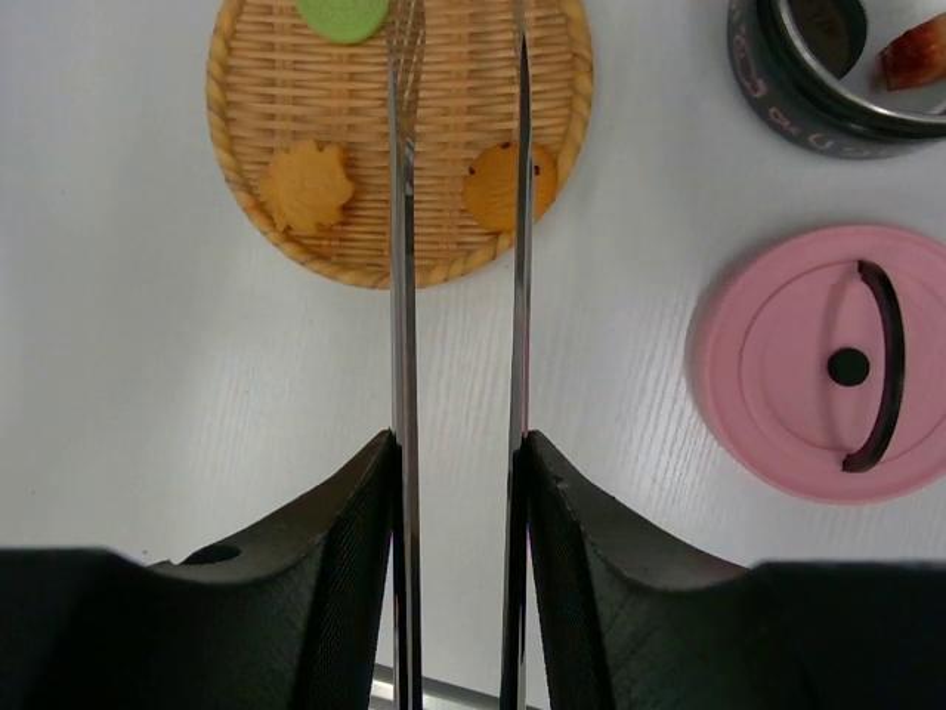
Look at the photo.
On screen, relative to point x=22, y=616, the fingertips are higher.
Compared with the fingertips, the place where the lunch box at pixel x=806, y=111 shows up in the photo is higher.
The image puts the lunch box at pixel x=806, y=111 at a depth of 21cm.
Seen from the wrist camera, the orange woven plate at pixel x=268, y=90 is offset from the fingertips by 9cm to the left.
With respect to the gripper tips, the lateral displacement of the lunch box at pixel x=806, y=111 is 13cm to the right.
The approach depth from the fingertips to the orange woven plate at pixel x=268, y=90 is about 19cm.
